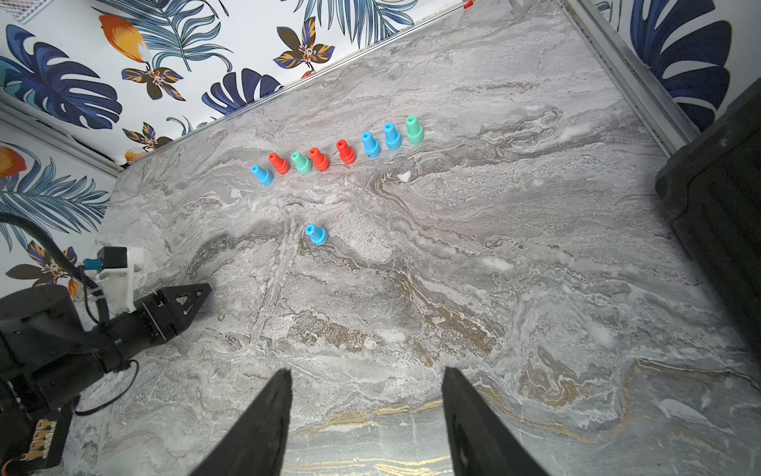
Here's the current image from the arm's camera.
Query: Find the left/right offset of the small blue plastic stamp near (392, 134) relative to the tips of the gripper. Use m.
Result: It comes to 0.033 metres right.
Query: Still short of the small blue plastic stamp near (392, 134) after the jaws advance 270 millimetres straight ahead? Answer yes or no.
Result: yes
